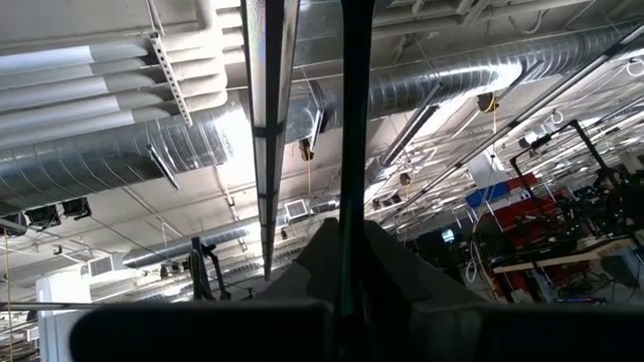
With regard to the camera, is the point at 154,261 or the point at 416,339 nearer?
the point at 416,339

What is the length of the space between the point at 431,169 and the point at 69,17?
4.18 meters

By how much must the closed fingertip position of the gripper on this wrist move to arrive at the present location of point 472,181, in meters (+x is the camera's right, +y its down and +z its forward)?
(2.159, 0.016, 4.544)

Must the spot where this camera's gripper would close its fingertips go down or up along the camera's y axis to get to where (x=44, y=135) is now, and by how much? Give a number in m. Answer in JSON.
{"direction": "up", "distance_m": 0.289}

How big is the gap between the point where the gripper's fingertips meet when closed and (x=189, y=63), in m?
2.17

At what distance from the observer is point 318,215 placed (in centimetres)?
465.7

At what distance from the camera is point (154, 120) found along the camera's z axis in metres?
2.18

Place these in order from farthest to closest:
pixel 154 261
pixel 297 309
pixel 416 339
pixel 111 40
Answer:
pixel 154 261 > pixel 111 40 > pixel 416 339 > pixel 297 309

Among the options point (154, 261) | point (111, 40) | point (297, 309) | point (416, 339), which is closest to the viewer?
point (297, 309)

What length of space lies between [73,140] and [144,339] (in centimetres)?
253.6

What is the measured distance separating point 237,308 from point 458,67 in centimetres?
287.5

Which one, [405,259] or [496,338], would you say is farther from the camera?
[405,259]

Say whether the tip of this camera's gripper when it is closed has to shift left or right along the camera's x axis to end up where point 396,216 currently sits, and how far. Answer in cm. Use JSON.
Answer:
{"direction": "right", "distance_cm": 109.1}

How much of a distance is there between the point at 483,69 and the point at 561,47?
84.6 centimetres

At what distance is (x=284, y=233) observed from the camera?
4621 mm

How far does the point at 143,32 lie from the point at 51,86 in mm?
609

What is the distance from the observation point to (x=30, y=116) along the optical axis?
6.204ft

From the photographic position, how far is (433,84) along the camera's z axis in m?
2.52

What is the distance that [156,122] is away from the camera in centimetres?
218.7

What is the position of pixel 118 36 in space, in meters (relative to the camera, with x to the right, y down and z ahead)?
(-1.109, -0.782, 1.781)

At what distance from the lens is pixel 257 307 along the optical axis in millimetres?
35

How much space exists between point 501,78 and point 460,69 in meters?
0.47

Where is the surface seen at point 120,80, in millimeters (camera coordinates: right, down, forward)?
(-1186, -582, 1925)

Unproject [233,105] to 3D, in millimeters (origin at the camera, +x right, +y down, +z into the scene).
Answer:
(-611, -524, 2316)

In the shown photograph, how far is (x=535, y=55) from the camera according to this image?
2.74 m

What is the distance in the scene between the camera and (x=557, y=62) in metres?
2.86

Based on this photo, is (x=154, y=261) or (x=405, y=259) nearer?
(x=405, y=259)
